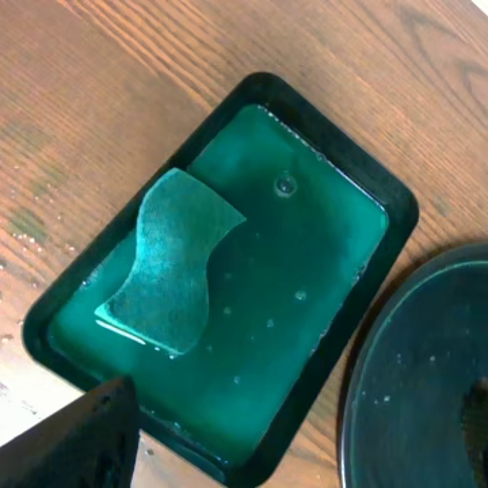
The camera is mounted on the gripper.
How far do the fingertips need to slide left or right to match up with the sponge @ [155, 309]?
[A] right by 96 mm
[B] left by 96 mm

B

How far do the fingertips need to slide left or right to match up with the green tray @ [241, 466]?
[A] left by 42 mm
[B] right by 42 mm

A

Say the depth of the green tray.
[A] 806 mm
[B] 318 mm
[C] 506 mm
[D] 1283 mm

B

How far forward of the tool tip is the sponge, along the tool axis?
[A] 171 mm
[B] 100 mm

A

Do the fingers need to come up or go down in the wrist cam's view to aim at the green tray?
[A] down
[B] up

A

